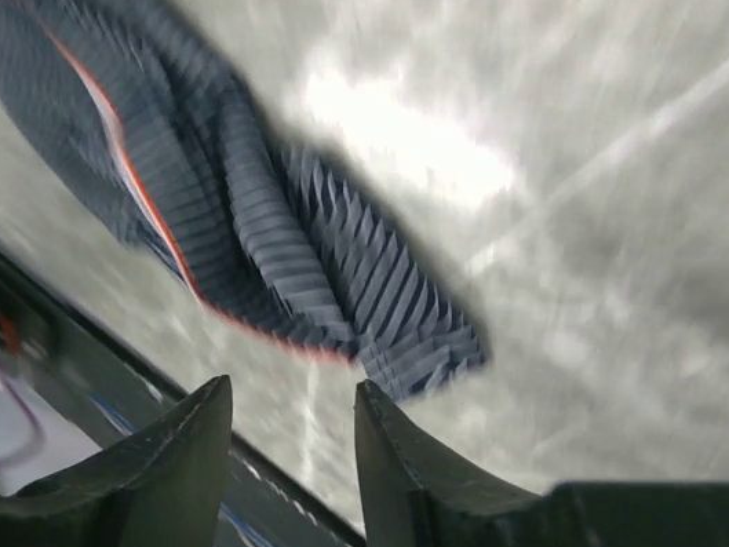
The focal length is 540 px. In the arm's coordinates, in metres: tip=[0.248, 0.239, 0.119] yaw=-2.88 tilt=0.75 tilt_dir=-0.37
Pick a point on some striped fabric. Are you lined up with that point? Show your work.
Striped fabric: pixel (144, 121)
Spot straight below the gripper: (448, 277)
Gap right in the image ≈ -0.142 m
Gap up in the image ≈ 0.055 m
Image right, in the arm's axes = (cos(yaw), sin(yaw)) = (cos(-2.88), sin(-2.88)) = (-0.966, -0.259)
Image up, in the arm's axes = (-sin(yaw), cos(yaw)) = (0.259, -0.966)
Move = gap right · image right + gap up · image up = -0.142 · (-0.966, -0.259) + 0.055 · (0.259, -0.966) = (0.151, -0.016) m
New position = tip + move = (0.248, 0.239) + (0.151, -0.016) = (0.399, 0.223) m
Distance to move = √(0.151² + (-0.016)²) = 0.152 m
Lined up (within 0.02 m)? 0.152 ≥ 0.02, so no
